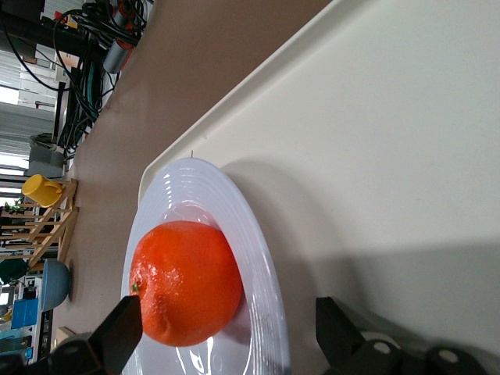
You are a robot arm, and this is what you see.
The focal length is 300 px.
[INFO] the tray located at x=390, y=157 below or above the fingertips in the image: above
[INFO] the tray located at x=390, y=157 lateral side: right
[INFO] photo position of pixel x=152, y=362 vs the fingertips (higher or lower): lower
